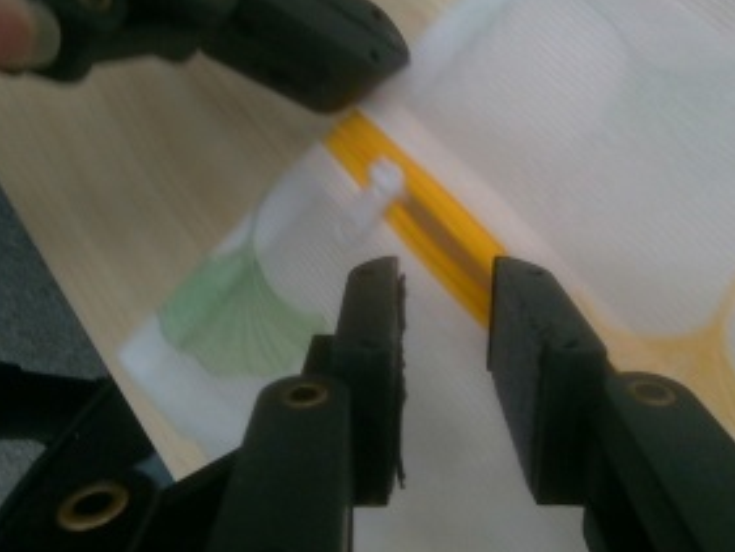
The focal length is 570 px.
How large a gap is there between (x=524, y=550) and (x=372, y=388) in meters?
0.076

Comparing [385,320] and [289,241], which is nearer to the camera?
[385,320]

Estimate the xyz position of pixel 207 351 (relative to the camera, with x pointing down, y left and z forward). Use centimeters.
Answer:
(2.0, 4.2, 15.3)

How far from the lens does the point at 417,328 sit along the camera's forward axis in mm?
136

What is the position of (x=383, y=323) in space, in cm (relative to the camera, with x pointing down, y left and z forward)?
(0.7, -0.2, 8.0)

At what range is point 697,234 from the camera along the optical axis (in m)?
0.118

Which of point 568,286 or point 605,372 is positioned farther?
point 568,286

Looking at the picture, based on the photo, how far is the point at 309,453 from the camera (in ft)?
0.192

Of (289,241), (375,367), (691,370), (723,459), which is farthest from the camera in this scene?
(289,241)

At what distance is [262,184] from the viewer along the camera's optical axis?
0.155m

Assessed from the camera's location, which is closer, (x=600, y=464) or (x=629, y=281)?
(x=600, y=464)

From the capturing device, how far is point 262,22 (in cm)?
10.7

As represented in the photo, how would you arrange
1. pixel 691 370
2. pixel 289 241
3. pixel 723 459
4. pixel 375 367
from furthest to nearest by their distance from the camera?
pixel 289 241, pixel 691 370, pixel 375 367, pixel 723 459

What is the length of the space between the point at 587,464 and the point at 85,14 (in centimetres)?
9.3

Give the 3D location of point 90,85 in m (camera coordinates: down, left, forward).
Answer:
(-0.060, 0.087, 0.181)

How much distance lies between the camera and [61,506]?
59mm

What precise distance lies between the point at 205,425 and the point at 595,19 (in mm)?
139

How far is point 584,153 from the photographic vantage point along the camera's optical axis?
12.8 centimetres

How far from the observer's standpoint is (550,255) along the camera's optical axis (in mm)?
128

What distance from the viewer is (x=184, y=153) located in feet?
0.543

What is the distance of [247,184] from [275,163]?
0.010 metres

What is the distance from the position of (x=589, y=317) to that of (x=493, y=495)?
4.5cm
